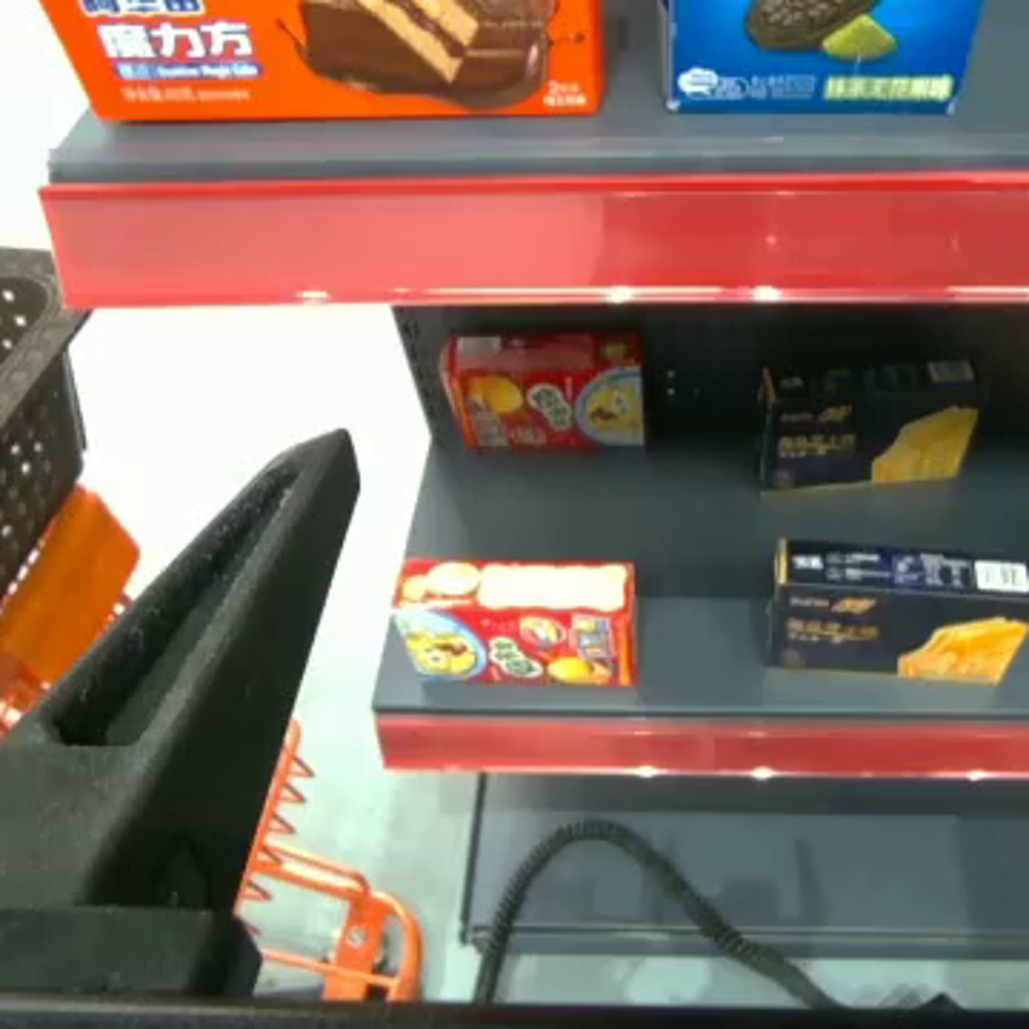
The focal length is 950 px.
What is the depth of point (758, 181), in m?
0.284
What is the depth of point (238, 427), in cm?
142.9
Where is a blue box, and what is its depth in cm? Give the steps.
Position in the image: (870, 58)
Endpoints: (667, 57), (967, 57)
Apparent size = 967 - 667 = 300 px
Real size: about 9.1 cm
Distance from the camera = focal length * real size / apparent size = 950 * 9.1 / 300 = 28.8 cm
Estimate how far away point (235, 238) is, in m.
0.301
